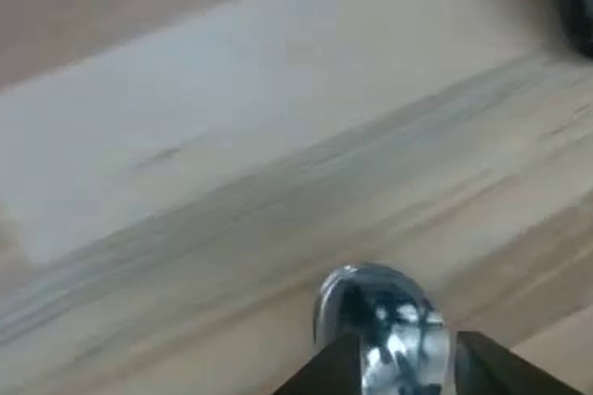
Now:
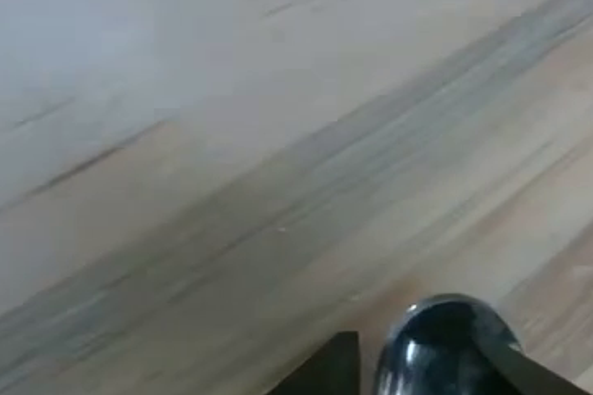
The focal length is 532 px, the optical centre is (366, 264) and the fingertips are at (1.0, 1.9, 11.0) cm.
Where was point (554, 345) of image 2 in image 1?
[478, 325]
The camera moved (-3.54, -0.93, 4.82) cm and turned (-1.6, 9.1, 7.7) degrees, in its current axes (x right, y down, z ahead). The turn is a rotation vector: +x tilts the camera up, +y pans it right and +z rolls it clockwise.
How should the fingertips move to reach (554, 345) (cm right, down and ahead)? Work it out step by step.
Same point in image 1: (478, 325)
Lens distortion: small
Corrected for the turn = (478, 325) rotated by (1.6, -9.1, -7.7) degrees = (398, 299)
Shift in x = 398 - 554 = -156 px
Pixels from centre = 398 - 366 = 32 px
Depth = (focal length * move right - pixels from centre * move ahead) / shift = (532 * (-3.54) - 32 * 4.82) / (-156) = (-1883.28 - 154.24) / (-156) = -2037.52 / (-156) = 13.1 cm
Right of the camera = (x - centre x) * depth / focal length = (554 - 366) * 13.1 / 532 = 4.6 cm
Down from the camera = (y - centre y) * depth / focal length = (345 - 264) * 13.1 / 532 = 2.0 cm
From the fingertips = (right, down, depth) - fingertips = (4.6, 2.0, 13.1) - (1.0, 1.9, 11.0) = (3.6, 0.1, 2.1) cm
Between the fingers? no
